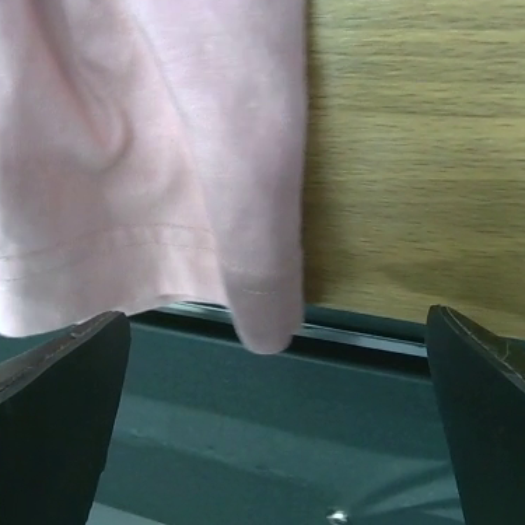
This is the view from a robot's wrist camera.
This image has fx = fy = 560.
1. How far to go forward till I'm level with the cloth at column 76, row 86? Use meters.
0.063 m
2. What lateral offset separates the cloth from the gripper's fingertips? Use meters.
Left: 0.060 m
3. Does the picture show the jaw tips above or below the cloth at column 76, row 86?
Below
